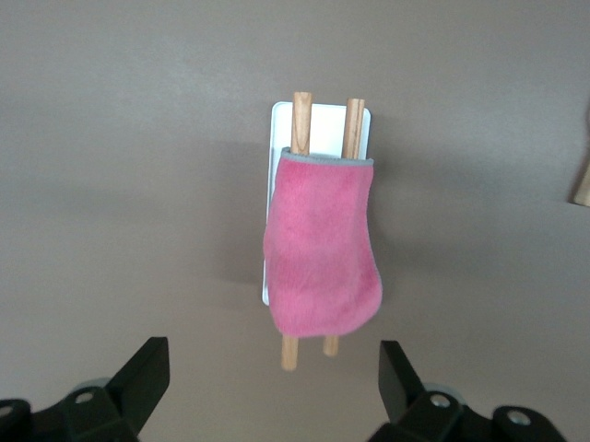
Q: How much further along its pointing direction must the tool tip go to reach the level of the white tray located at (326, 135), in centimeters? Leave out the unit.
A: 23.6
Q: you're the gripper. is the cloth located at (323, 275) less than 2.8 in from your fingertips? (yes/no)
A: no
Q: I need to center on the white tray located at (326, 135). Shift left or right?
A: right
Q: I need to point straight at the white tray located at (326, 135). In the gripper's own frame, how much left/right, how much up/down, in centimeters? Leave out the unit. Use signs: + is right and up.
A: 4.1, 13.9
